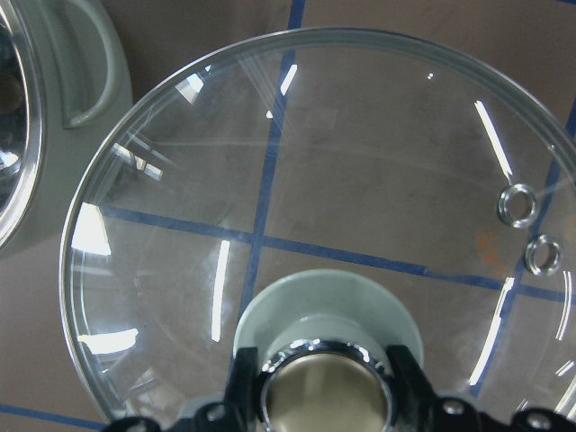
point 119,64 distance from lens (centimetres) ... 22.0
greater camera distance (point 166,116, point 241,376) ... point 166,116
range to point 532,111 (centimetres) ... 19.9
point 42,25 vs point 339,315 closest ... point 339,315
